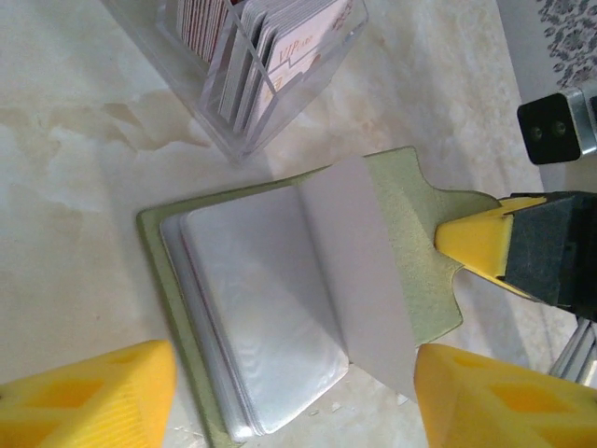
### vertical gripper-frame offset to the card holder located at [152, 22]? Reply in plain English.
Should be 8.2 cm up.

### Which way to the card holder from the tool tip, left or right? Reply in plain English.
Going by the photo, left.

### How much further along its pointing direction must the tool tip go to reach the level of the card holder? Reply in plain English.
11.0 cm forward.

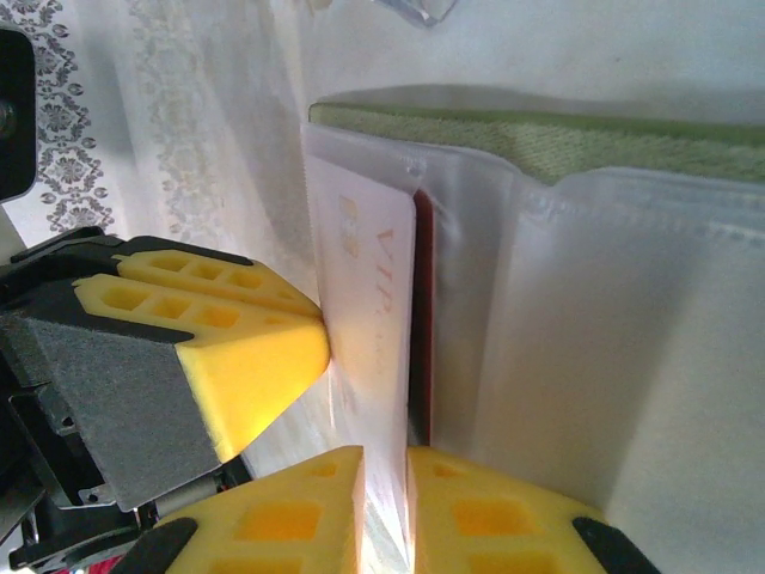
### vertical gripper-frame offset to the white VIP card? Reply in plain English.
Should be 4.4 cm up.

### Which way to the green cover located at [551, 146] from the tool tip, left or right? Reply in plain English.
Going by the photo, right.

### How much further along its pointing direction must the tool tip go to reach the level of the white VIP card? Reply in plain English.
2.4 cm forward.

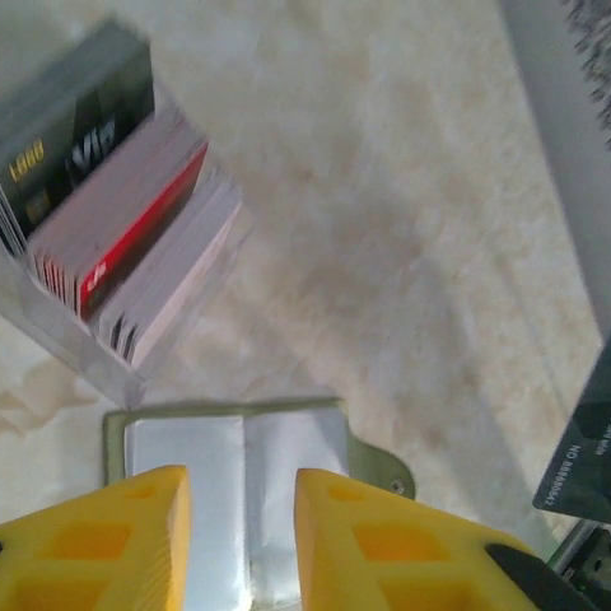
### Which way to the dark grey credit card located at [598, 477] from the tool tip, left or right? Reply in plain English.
Going by the photo, right.

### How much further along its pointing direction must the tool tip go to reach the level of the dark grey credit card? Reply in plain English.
6.6 cm forward.

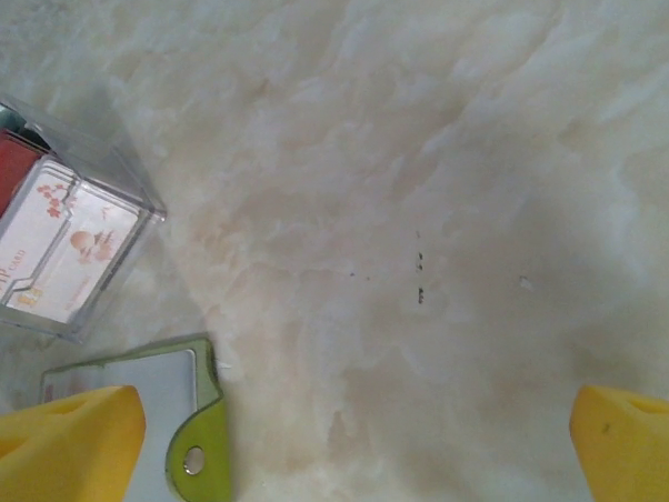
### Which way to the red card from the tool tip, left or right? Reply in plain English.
Going by the photo, left.

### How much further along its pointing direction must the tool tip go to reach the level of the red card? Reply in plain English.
17.4 cm forward.

